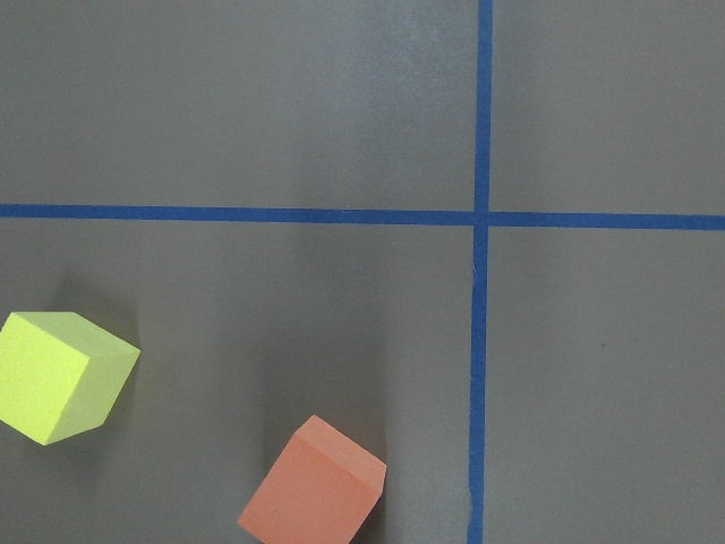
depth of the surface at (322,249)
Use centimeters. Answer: 37.0 cm.
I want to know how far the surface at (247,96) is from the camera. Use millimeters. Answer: 382 mm or so.
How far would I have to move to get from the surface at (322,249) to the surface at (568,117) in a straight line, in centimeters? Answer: Close to 19.3 cm.
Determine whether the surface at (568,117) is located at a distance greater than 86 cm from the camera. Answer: Nope
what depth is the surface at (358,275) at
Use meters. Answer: It's about 0.366 m away.
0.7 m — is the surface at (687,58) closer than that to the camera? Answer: Yep
